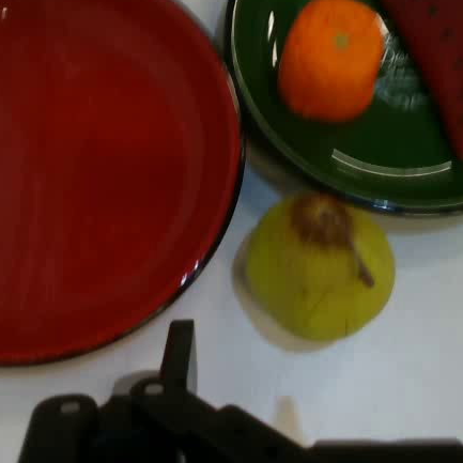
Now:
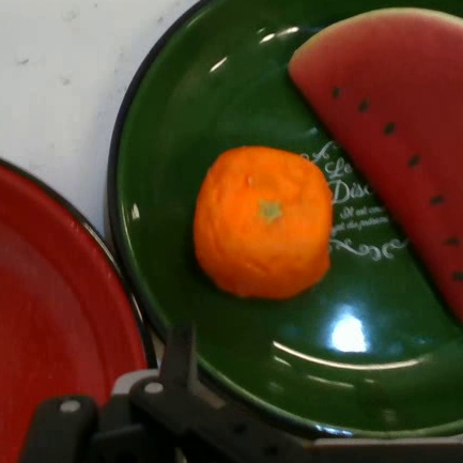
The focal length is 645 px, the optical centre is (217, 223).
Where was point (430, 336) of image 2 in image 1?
[434, 160]
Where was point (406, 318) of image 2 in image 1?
[420, 146]
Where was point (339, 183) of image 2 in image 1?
[388, 48]
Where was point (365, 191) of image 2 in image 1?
[405, 57]
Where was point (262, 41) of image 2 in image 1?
out of view
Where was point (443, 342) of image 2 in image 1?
[443, 165]
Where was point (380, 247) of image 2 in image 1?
[409, 96]
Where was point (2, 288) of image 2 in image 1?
[139, 79]
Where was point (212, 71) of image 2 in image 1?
out of view
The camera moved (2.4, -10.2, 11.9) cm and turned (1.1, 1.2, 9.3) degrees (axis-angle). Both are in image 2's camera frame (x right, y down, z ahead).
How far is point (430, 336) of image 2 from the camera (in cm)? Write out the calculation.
In image 1: (434, 160)
Lens distortion: small
Corrected for the turn = (434, 160) rotated by (-1.1, -1.2, -9.3) degrees = (407, 140)
Shift in y = 140 - 336 = -196 px
Pixels from centre = 140 - 223 = -83 px
Depth = (focal length * move down - pixels from centre * move ahead) / shift = (645 * (-10.2) - (-83) * 11.9) / (-196) = (-6579 - (-987.7)) / (-196) = -5591.3 / (-196) = 28.5 cm
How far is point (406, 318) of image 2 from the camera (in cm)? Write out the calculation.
In image 1: (420, 146)
Lens distortion: small
Corrected for the turn = (420, 146) rotated by (-1.1, -1.2, -9.3) degrees = (391, 129)
Shift in y = 129 - 318 = -189 px
Pixels from centre = 129 - 223 = -94 px
Depth = (focal length * move down - pixels from centre * move ahead) / shift = (645 * (-10.2) - (-94) * 11.9) / (-189) = (-6579 - (-1118.6)) / (-189) = -5460.4 / (-189) = 28.9 cm
